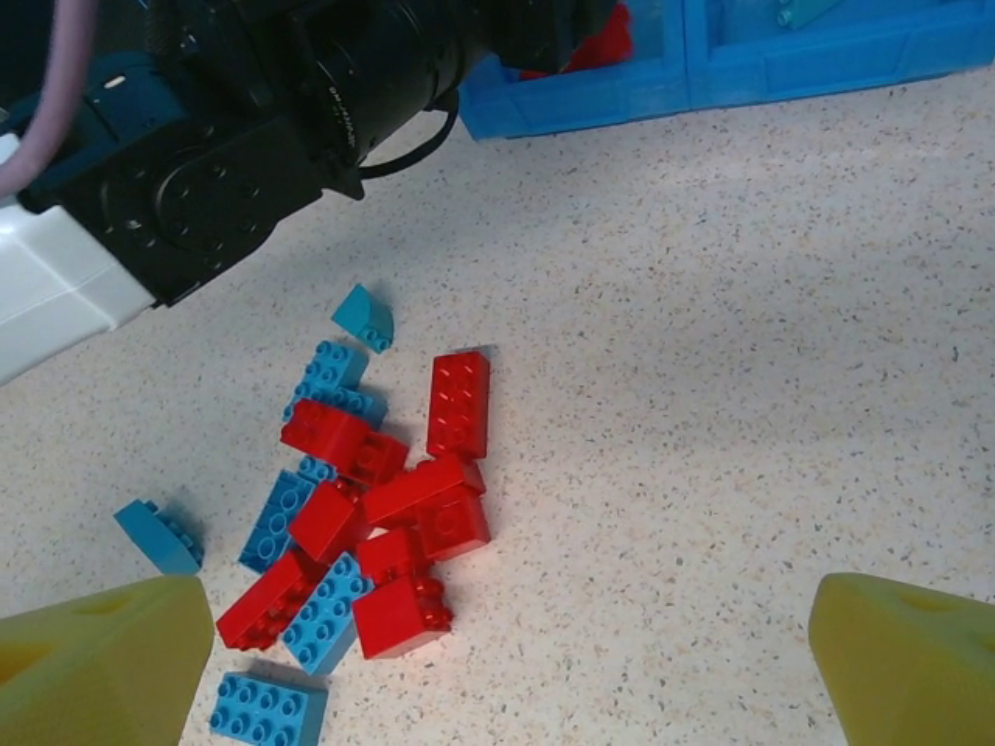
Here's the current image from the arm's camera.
(1) What's the move from fingertips to the blue plastic two-compartment bin at (706, 53), per gripper axis? Reply in plain English.
Solution: 12 centimeters right, 9 centimeters up and 32 centimeters forward in the hand's frame.
(2) How much approach distance remains between the fingertips and the blue brick at (260, 711)? Tell me briefly.
Solution: About 15 centimeters along the axis.
(3) What two moves in the plane normal to the approach direction would put the TCP in line with the blue brick at (260, 711)? Answer in a sentence.
Solution: Correction is 14 centimeters left and 25 centimeters down.
